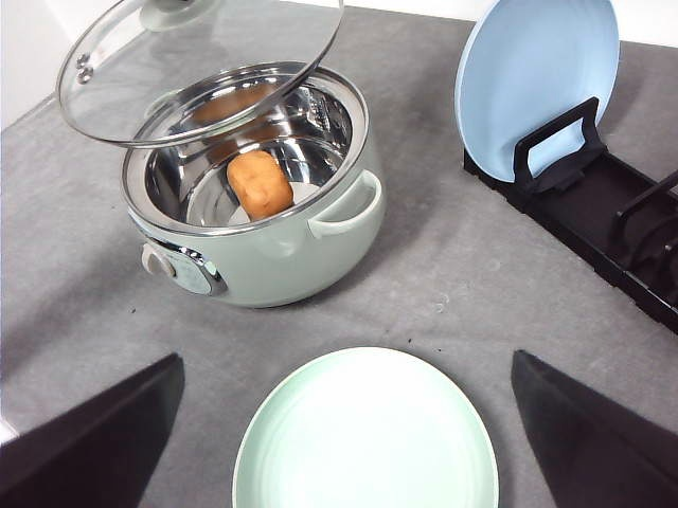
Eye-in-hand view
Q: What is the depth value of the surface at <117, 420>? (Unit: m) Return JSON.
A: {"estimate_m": 0.09}
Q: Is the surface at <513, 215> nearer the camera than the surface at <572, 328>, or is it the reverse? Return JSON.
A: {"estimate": "surface at <572, 328>"}
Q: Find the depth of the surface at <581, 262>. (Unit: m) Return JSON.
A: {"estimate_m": 0.46}
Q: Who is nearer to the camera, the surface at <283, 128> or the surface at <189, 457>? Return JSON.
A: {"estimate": "surface at <189, 457>"}
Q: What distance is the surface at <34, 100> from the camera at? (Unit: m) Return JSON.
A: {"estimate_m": 0.83}
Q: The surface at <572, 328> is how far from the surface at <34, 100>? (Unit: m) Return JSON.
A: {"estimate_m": 0.91}
